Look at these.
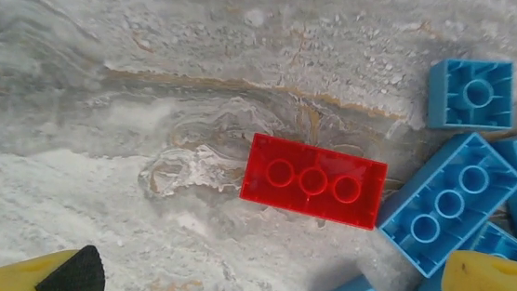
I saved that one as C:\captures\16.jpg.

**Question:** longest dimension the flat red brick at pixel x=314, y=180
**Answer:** About 6.4 centimeters

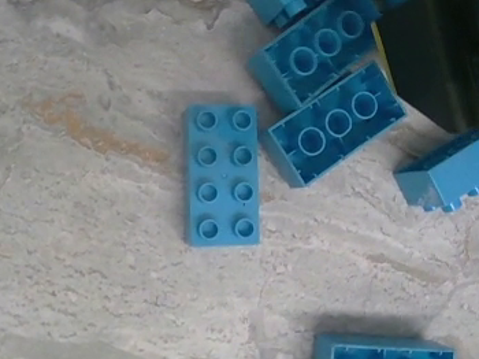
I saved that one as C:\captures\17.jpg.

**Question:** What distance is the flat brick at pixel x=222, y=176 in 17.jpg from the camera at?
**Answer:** About 24.1 centimeters

